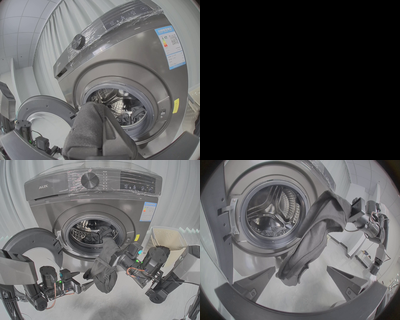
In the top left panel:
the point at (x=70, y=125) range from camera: 27.6 centimeters.
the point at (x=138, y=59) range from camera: 14.5 centimeters.
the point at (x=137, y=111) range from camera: 37.2 centimeters.
